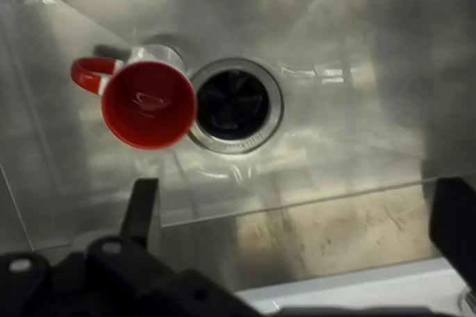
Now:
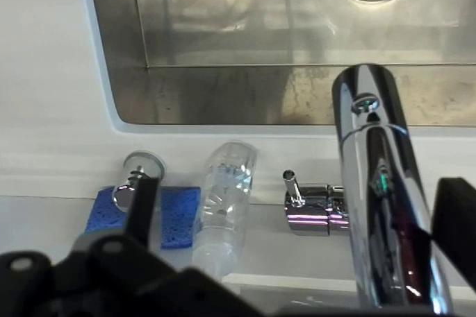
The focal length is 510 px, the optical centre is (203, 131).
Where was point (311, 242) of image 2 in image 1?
out of view
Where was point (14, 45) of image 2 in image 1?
out of view
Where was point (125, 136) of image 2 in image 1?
out of view
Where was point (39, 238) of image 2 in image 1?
out of view
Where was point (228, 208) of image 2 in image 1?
out of view
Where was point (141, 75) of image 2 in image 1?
hidden
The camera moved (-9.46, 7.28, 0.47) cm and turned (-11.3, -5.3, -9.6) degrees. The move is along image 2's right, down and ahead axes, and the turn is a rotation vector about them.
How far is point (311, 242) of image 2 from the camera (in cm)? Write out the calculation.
Same point in image 1: out of view, so can't triangulate
Estimated depth: about 50.8 cm
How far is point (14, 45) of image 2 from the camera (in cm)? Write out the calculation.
Same point in image 1: out of view, so can't triangulate
Estimated depth: about 50.0 cm
